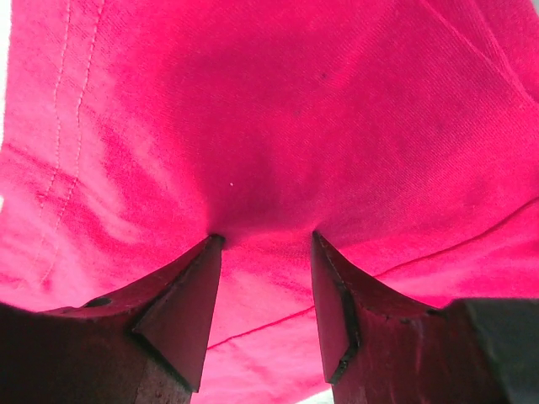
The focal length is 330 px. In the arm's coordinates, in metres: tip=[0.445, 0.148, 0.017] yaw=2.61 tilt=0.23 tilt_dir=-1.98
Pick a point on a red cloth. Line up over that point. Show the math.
Red cloth: at (373, 124)
Going straight down, the gripper lands at: (264, 241)
Gap right in the image ≈ 0.039 m
Gap up in the image ≈ 0.056 m
Image right, in the arm's axes = (cos(yaw), sin(yaw)) = (cos(2.61), sin(2.61)) = (-0.862, 0.507)
Image up, in the arm's axes = (-sin(yaw), cos(yaw)) = (-0.507, -0.862)
Move = gap right × image right + gap up × image up = 0.039 × (-0.862, 0.507) + 0.056 × (-0.507, -0.862) = (-0.062, -0.028) m
Goal = tip + move = (0.445, 0.148) + (-0.062, -0.028) = (0.383, 0.120) m
Distance to move = √((-0.062)² + (-0.028)²) = 0.068 m
Lined up before moving (within 0.02 m)? 0.068 ≥ 0.02, so no
